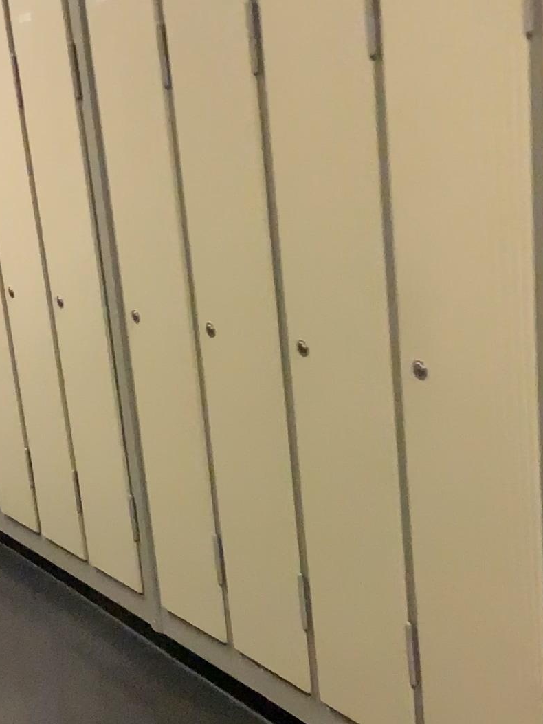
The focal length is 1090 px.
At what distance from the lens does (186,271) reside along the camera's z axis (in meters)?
2.40

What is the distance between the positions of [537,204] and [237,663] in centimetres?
143

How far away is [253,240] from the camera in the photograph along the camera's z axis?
218cm

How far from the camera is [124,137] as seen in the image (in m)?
2.49

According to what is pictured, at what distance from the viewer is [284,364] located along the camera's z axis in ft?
7.16

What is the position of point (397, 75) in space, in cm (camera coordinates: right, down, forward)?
(20, -46, 177)

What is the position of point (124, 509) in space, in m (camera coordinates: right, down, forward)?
(-0.39, 0.39, 2.89)

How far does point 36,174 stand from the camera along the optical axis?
290cm

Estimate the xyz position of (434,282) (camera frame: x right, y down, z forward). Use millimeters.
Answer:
(265, -130, 1808)

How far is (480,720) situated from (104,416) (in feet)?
4.35

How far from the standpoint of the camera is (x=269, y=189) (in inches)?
82.7

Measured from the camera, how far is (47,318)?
303 centimetres

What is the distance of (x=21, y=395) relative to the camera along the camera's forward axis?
3291 millimetres

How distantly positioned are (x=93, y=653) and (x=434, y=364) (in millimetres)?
1582

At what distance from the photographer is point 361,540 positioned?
2.11 m
